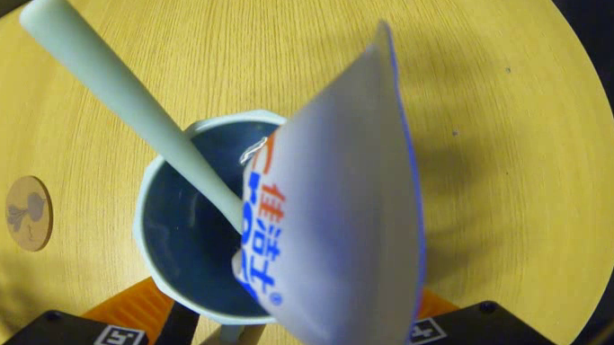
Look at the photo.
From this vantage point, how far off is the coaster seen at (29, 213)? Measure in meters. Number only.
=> 0.174
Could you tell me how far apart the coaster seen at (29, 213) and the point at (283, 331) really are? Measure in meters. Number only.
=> 0.254
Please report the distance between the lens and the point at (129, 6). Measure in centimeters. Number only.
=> 21.8
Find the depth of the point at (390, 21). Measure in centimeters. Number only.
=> 21.1
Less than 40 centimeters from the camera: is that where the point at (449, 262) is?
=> Yep
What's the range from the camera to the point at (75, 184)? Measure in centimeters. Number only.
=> 18.5
